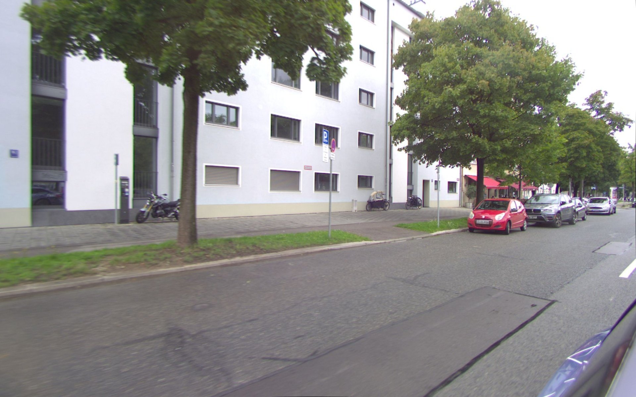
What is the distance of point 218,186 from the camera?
1552 centimetres

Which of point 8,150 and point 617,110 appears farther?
point 617,110

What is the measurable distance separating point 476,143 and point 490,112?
56.0 inches

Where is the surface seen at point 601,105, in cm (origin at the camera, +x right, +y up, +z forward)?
(3068, 915, 3504)

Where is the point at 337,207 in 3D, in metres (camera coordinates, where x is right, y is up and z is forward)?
(1.54, -0.80, 20.99)

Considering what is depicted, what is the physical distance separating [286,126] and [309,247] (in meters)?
12.3

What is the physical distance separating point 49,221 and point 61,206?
768mm

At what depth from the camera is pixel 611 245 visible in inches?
393

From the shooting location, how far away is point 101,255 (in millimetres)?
6838

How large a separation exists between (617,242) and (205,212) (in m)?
15.5

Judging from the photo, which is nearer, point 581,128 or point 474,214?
point 474,214

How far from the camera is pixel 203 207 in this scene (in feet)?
49.3

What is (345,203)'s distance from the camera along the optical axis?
846 inches

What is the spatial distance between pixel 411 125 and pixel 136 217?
1378cm

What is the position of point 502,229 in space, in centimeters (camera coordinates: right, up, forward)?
(842, -151, 1465)

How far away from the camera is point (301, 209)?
19.0 metres

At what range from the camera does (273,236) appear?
33.1ft

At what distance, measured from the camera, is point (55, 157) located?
11.9 metres

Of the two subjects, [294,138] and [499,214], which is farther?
[294,138]

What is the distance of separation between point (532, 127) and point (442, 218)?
5.81m

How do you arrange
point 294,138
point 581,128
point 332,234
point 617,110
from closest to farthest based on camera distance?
point 332,234
point 294,138
point 581,128
point 617,110

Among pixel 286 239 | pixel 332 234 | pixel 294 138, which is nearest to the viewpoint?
pixel 286 239

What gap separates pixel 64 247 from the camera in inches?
302
